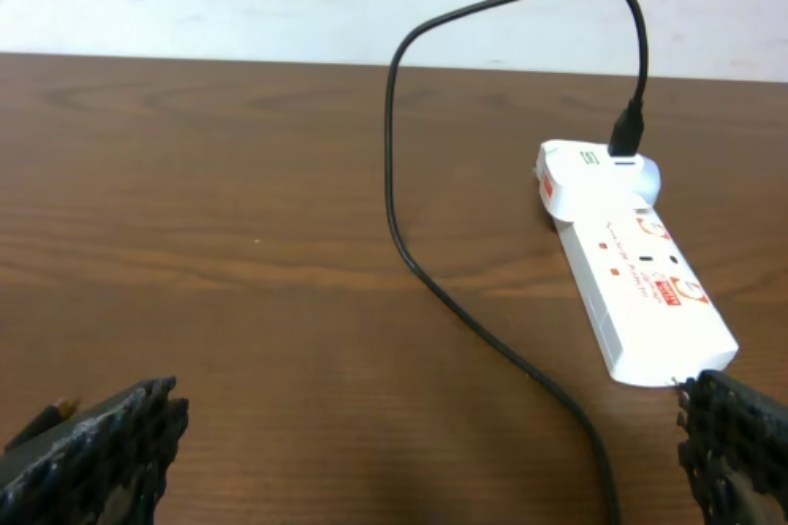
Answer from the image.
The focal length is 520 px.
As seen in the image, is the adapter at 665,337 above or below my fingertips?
Above.
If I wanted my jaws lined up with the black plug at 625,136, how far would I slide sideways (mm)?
122mm right.
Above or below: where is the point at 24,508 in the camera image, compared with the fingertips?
Below.
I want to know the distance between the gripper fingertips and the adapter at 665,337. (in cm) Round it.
18cm.
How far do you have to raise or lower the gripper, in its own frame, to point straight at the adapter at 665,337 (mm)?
70mm down.
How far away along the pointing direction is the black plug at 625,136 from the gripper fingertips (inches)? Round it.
9in.
